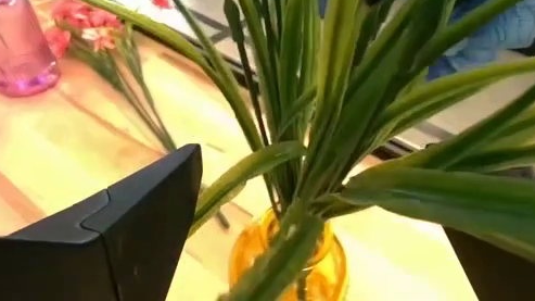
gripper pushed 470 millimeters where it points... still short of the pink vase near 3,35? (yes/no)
no
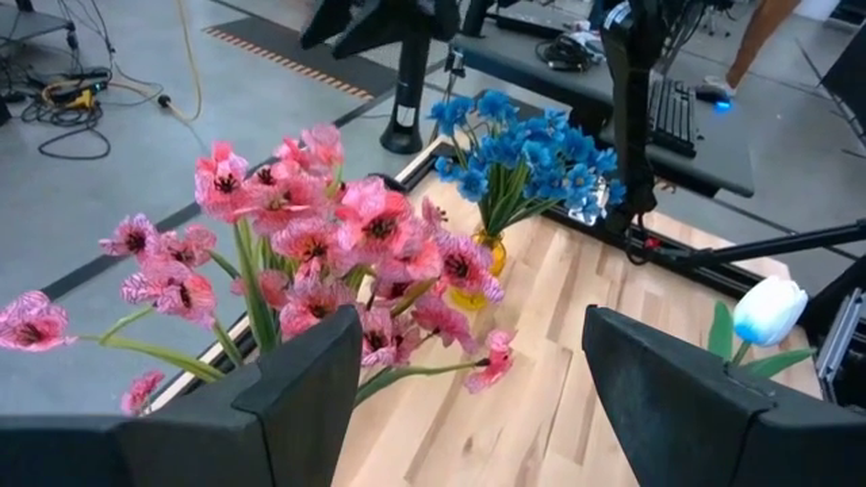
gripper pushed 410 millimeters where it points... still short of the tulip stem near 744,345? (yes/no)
no
